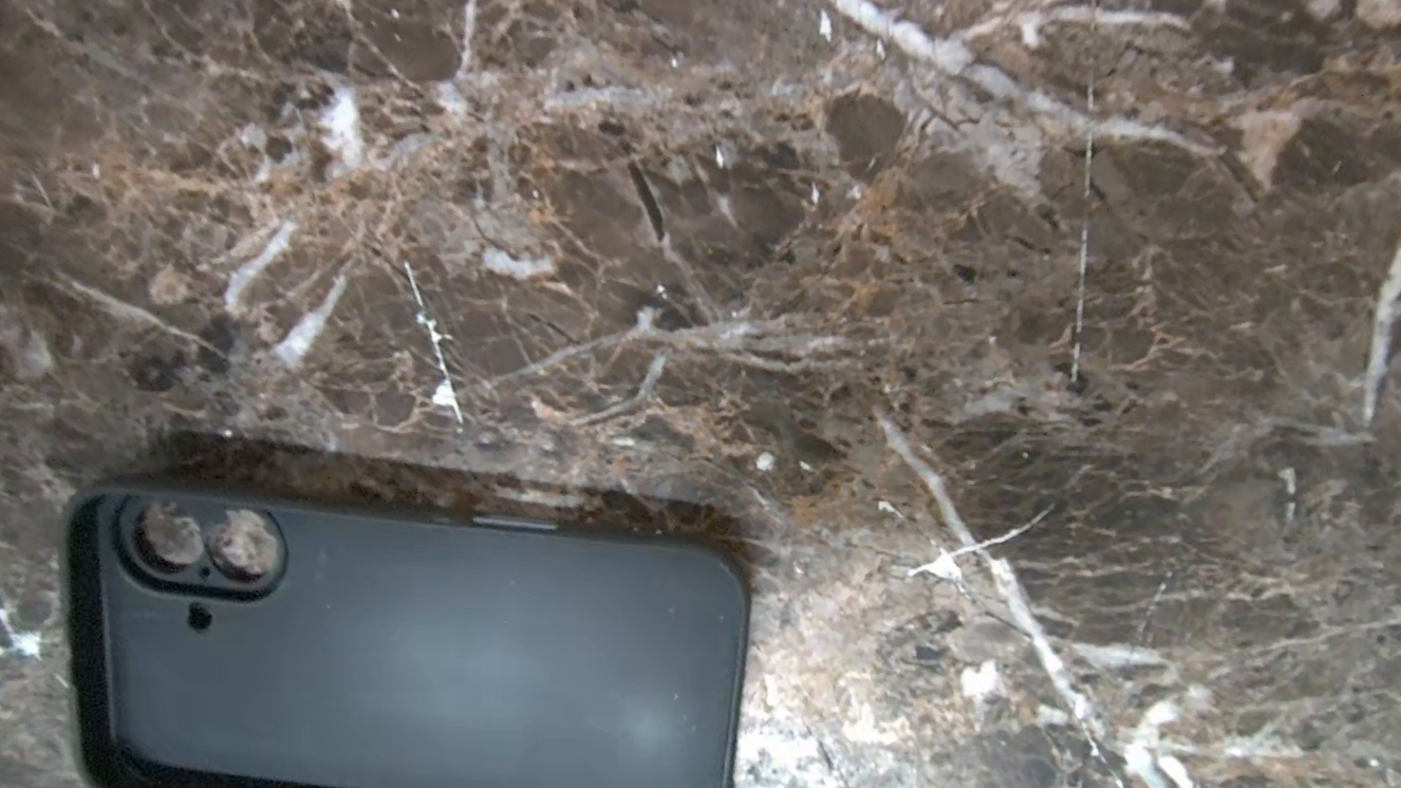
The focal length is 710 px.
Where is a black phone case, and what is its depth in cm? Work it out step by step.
Pixel: (445, 668)
Edges: (70, 636), (737, 714)
Size in the image = sqrt((737 - 70)^2 + (714 - 636)^2) = 672 px
Real size: about 15.2 cm
Distance = focal length * real size / size in the image = 710 * 15.2 / 672 = 16.1 cm
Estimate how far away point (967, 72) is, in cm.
14.9
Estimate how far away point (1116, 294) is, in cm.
15.3
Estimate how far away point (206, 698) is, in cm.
16.7
